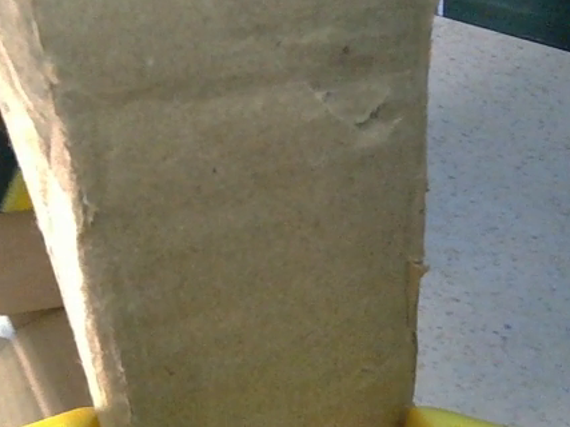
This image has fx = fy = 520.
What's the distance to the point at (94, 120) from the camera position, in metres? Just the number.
0.062
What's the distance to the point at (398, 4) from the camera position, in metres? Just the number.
0.076
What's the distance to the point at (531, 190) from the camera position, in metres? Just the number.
0.415
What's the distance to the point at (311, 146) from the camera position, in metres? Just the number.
0.074
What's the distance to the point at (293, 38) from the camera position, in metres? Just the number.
0.070
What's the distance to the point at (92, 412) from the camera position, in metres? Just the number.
0.083
